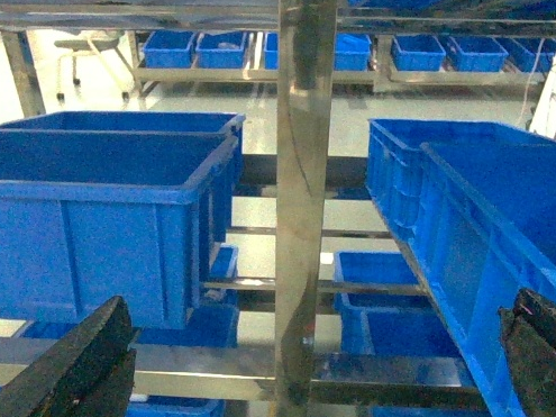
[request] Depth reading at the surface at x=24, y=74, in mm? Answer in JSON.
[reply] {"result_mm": 1063}
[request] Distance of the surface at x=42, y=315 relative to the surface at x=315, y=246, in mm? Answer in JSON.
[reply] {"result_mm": 345}
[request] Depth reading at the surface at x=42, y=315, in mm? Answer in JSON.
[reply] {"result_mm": 519}
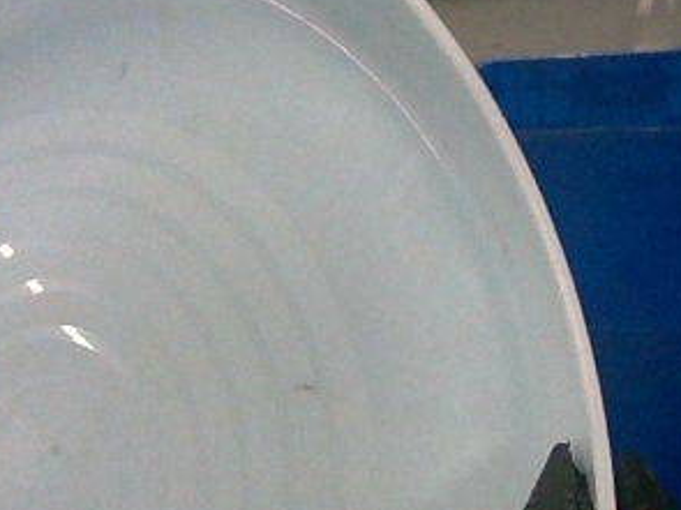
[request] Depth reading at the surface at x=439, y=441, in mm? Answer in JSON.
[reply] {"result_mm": 109}
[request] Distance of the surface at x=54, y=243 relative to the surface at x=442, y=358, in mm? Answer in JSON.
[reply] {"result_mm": 65}
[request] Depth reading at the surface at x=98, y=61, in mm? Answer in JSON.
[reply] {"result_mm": 140}
